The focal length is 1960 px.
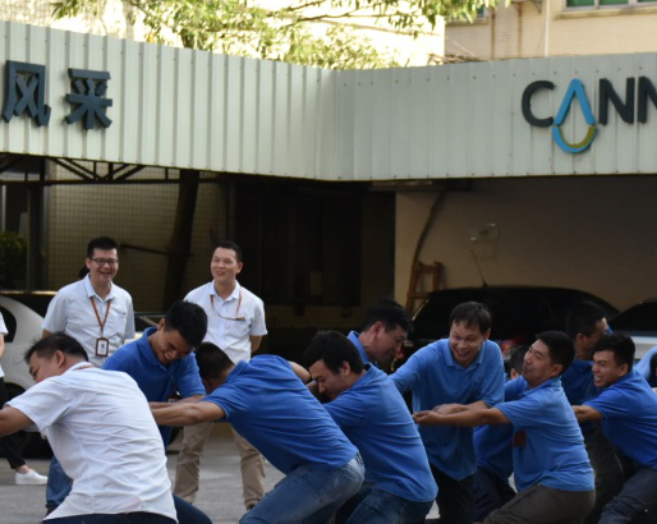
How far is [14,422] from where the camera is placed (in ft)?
24.1

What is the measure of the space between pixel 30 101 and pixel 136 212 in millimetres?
9589

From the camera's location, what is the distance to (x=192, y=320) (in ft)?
27.6

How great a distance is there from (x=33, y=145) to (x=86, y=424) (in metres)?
10.1

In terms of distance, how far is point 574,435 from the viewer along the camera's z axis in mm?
9885

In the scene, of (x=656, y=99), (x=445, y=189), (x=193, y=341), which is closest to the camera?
(x=193, y=341)

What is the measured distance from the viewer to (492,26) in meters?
30.7

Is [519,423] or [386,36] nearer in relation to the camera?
[519,423]

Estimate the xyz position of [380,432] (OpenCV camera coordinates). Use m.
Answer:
(0.24, 0.81, 9.22)

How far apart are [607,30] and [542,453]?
20532mm

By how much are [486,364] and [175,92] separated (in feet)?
30.6

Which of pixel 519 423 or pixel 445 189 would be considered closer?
pixel 519 423

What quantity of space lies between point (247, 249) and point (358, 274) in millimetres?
2168

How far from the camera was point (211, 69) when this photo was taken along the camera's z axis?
63.0 feet

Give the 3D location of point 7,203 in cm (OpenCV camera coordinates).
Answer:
(-413, -74, 2577)

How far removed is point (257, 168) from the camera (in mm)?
19706

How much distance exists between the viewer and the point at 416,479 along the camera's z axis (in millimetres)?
9205

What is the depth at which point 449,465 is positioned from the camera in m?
9.98

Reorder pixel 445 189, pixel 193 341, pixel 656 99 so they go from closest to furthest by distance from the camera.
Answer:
pixel 193 341 < pixel 656 99 < pixel 445 189

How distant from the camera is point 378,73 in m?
20.7

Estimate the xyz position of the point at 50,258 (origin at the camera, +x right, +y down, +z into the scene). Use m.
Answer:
(-3.52, -0.03, 25.26)

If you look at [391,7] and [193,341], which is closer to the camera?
[193,341]

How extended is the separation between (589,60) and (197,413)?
11.7 metres
